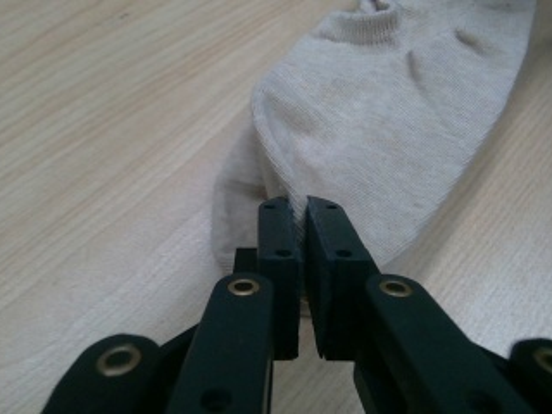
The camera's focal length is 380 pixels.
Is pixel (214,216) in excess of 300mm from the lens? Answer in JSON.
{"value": false}
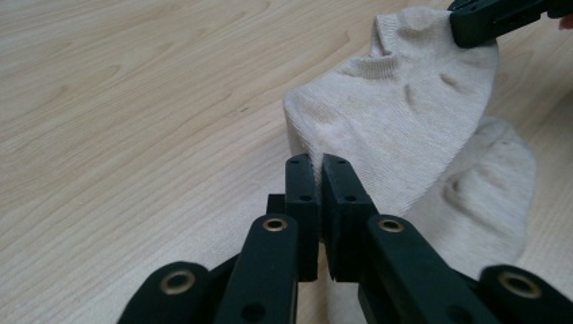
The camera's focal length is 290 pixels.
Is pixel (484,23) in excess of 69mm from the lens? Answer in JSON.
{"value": true}
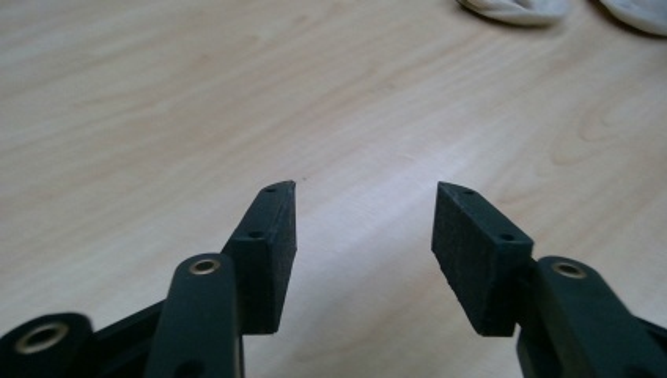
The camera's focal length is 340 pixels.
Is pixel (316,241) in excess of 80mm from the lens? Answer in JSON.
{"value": true}
